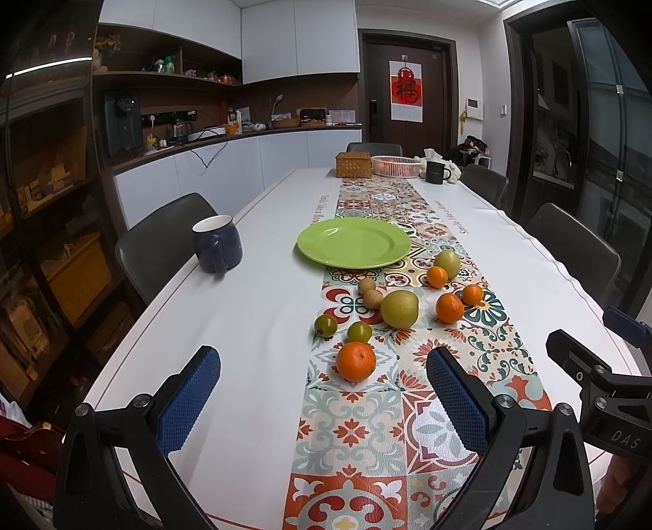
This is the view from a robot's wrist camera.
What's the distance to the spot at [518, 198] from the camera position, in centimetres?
Depth: 157.3 cm.

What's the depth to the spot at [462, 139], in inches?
The spot at [462, 139] sits about 76.4 in away.

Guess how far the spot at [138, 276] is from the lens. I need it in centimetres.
That's 39.4 cm.

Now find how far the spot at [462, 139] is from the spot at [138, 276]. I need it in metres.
I get 2.708 m.

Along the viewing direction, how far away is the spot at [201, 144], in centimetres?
Looks like 115.0 cm.

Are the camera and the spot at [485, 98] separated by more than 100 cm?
yes

